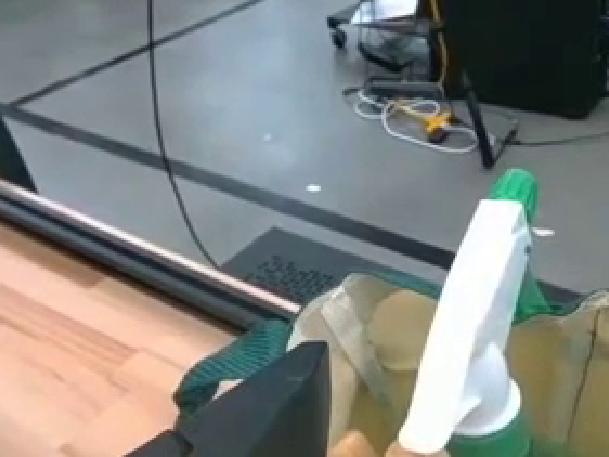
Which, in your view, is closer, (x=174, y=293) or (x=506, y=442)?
(x=506, y=442)

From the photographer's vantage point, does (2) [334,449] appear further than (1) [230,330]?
No

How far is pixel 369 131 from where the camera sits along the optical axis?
8.315ft

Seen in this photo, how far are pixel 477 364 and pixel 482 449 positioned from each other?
0.030 metres

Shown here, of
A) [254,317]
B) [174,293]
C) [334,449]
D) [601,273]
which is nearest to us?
[334,449]

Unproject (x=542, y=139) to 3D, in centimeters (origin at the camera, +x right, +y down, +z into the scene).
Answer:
(81.1, -30.2, 229.2)

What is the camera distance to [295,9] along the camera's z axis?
374.4 centimetres

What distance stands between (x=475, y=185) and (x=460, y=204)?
0.119 meters

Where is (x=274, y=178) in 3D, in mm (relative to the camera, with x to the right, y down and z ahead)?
(-88, -160, 2343)

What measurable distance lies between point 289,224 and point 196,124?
2.744 ft

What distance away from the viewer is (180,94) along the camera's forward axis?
303.9 centimetres

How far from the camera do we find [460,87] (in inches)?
100.60

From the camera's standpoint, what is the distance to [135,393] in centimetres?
40.8

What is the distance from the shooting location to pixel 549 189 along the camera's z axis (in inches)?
80.51

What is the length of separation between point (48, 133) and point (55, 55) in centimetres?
89.9

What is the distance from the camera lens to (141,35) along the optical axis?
3681 mm

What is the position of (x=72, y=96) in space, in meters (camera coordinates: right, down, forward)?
(-0.953, -0.553, 3.159)

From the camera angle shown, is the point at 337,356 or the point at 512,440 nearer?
the point at 512,440

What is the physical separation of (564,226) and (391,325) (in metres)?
1.798

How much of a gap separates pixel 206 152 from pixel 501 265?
242.5 cm

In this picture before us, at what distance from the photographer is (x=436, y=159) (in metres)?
2.293

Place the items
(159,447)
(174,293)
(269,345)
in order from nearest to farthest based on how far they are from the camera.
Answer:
(159,447) < (269,345) < (174,293)

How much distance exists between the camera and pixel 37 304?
49.1cm
